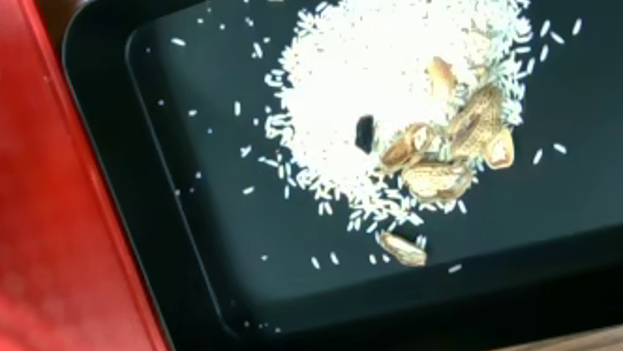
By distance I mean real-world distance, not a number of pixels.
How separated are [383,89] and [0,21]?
184mm

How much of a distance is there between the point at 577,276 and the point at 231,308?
0.167 m

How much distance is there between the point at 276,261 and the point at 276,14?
11.7 centimetres

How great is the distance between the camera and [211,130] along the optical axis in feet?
0.946

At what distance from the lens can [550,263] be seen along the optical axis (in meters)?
0.281

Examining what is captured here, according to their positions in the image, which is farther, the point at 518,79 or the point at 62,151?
the point at 62,151

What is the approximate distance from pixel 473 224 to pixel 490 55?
2.97 inches

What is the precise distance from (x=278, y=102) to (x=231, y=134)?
2.7cm

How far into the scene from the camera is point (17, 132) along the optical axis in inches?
11.89

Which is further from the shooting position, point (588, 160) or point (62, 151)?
point (62, 151)

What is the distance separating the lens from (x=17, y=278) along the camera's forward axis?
0.321 meters

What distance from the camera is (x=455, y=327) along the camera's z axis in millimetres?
283

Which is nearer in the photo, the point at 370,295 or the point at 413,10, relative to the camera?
the point at 413,10

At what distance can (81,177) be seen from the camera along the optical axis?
30.3 centimetres

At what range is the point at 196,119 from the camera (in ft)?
0.946

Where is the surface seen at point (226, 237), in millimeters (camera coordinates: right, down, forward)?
(-42, 31, 300)

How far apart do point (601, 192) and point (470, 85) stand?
7.7cm

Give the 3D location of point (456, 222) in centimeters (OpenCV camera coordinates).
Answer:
(6.7, 2.2, 28.2)

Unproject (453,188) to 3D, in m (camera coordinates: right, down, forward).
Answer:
(0.063, 0.006, 0.274)

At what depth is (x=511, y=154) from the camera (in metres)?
0.268

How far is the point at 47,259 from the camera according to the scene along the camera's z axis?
12.42 inches
